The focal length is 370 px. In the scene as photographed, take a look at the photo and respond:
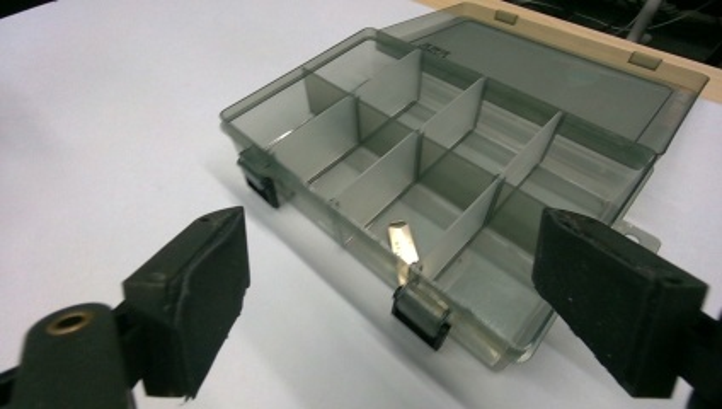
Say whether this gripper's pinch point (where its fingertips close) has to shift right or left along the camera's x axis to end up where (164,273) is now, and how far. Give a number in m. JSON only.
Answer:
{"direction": "left", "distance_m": 0.043}

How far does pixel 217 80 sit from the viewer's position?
305 millimetres

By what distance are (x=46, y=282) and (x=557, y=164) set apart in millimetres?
298

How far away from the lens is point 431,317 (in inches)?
5.80

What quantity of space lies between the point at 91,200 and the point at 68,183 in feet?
0.089

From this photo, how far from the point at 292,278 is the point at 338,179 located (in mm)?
69

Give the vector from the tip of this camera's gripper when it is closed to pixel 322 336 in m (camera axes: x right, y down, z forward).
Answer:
(-0.027, 0.056, 0.062)

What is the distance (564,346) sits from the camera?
166 mm

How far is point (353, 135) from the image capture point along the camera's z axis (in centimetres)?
23.5

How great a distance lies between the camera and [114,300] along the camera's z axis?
0.623 feet

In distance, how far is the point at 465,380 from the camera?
160mm

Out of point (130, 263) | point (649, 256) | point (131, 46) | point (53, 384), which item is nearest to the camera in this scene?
point (53, 384)

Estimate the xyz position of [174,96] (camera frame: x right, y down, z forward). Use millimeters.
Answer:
(-149, -86, 295)

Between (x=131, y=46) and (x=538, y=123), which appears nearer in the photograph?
(x=538, y=123)

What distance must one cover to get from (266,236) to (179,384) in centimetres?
14.8

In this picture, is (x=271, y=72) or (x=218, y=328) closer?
(x=218, y=328)

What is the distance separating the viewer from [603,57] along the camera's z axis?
0.942 feet

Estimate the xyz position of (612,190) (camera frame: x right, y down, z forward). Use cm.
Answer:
(14.3, -0.8, 20.9)

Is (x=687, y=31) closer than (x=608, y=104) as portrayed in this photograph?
No

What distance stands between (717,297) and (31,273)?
35.2cm

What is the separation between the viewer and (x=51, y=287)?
196 millimetres

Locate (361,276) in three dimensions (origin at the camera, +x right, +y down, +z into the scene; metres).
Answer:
(0.001, 0.038, 0.192)

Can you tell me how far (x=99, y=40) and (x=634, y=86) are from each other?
1.525ft

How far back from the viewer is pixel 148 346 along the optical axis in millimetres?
63

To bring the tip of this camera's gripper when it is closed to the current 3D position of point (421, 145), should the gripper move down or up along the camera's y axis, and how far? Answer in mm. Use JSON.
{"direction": "up", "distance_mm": 38}

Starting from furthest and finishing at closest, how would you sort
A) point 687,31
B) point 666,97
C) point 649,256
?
point 687,31
point 666,97
point 649,256

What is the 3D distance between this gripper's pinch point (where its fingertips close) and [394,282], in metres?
0.066
